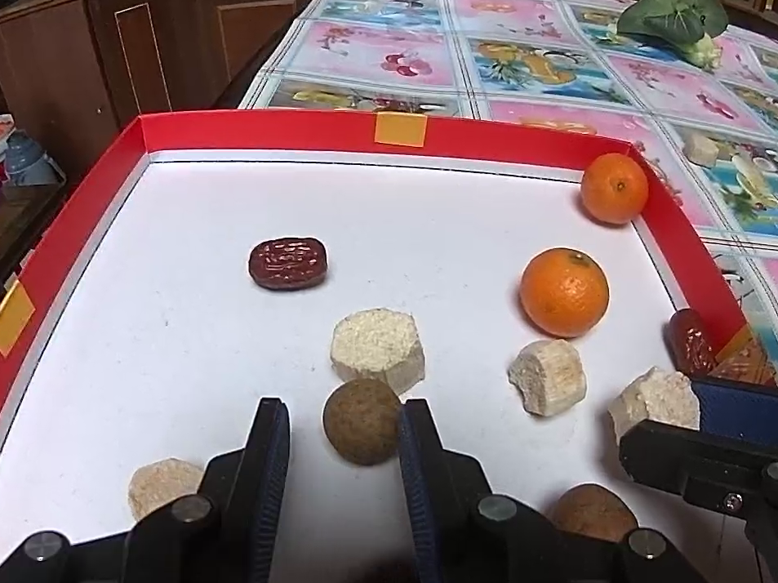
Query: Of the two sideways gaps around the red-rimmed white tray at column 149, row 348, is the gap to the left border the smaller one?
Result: Yes
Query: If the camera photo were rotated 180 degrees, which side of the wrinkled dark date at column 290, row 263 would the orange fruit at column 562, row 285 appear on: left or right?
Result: Left
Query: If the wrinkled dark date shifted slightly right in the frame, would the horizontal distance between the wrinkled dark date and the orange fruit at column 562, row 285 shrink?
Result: Yes
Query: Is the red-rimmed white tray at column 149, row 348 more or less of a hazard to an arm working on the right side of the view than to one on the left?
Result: Less
